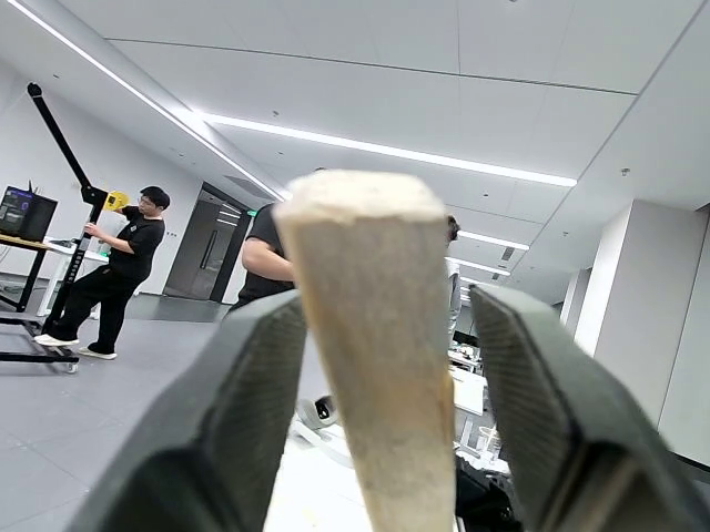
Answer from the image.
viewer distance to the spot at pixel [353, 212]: 2.9 in
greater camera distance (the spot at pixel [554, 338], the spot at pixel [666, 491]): the spot at pixel [554, 338]
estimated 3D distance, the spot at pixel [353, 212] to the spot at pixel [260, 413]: 1.9 in
